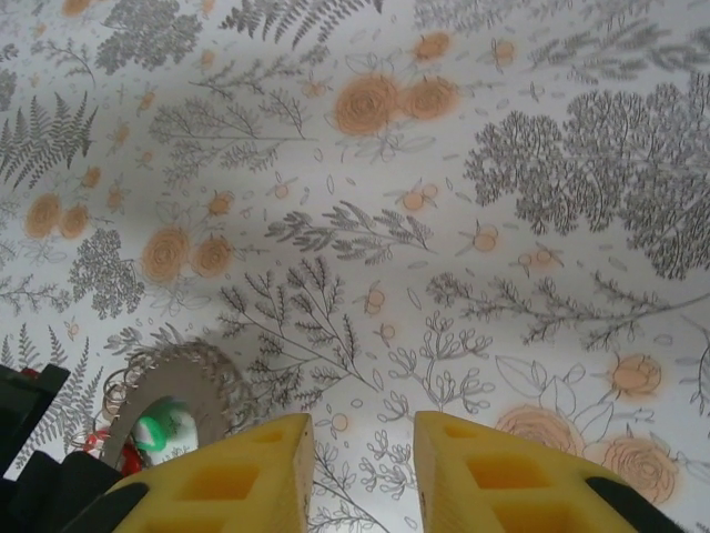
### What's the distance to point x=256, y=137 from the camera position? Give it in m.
0.306 meters

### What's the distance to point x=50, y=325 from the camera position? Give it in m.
0.327 meters

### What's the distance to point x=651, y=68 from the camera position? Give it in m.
0.226 meters

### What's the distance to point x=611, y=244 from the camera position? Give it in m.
0.210 meters

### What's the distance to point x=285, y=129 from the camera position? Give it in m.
0.299 meters

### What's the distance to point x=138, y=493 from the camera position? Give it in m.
0.061 meters

